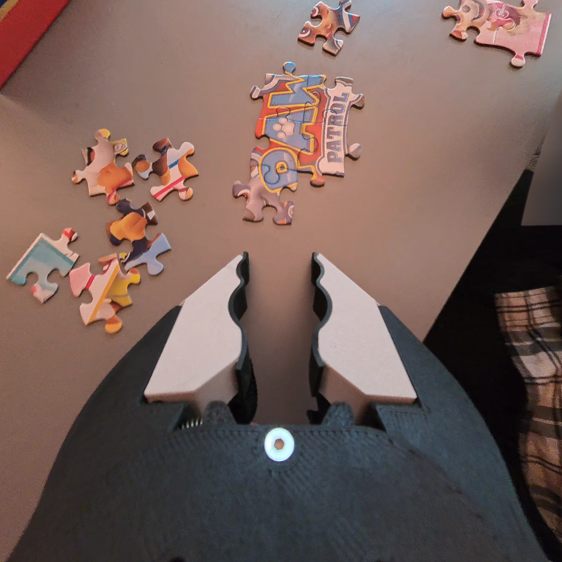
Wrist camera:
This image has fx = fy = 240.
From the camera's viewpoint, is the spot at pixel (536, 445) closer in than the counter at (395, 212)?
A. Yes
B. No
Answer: B. No
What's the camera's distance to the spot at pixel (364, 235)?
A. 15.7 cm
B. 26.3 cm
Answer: A. 15.7 cm
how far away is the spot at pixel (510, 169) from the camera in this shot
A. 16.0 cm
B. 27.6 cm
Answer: A. 16.0 cm
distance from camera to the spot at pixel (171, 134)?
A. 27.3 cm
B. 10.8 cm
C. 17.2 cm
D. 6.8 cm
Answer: C. 17.2 cm
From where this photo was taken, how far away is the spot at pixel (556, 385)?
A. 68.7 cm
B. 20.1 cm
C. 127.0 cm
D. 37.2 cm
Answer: B. 20.1 cm
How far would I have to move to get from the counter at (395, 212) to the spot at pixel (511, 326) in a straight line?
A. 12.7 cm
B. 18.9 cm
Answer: B. 18.9 cm
